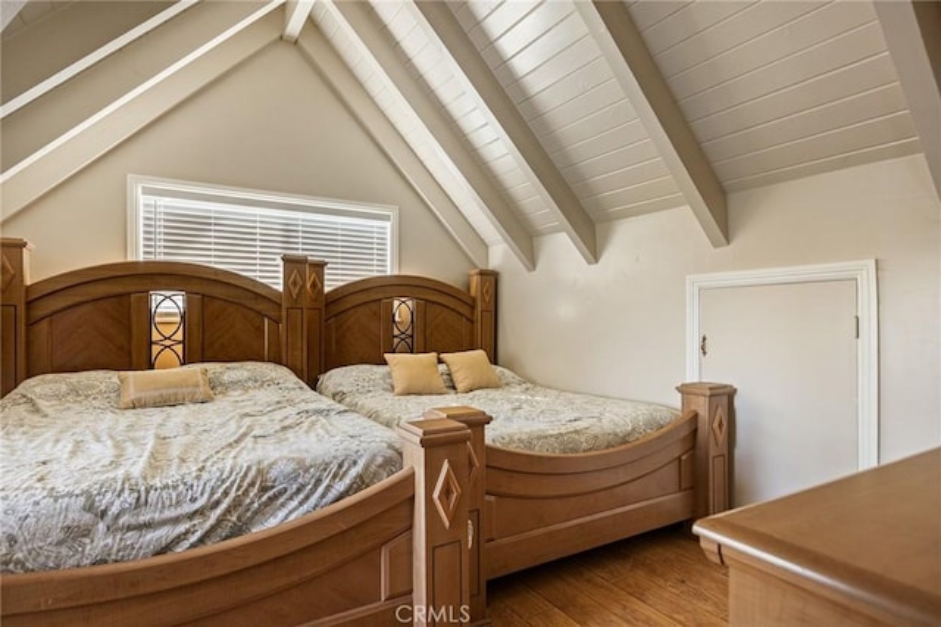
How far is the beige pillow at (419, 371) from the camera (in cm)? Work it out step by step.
Opposite edges: (384, 354), (446, 392)
Actual size ~ 46.9 cm
Size in pixels = sqrt((446 - 384)**2 + (392 - 354)**2) = 73 px
Focal length ~ 520 px
Depth = focal length * actual size / size in pixels = 520 * 46.9 / 73 = 334.1 cm
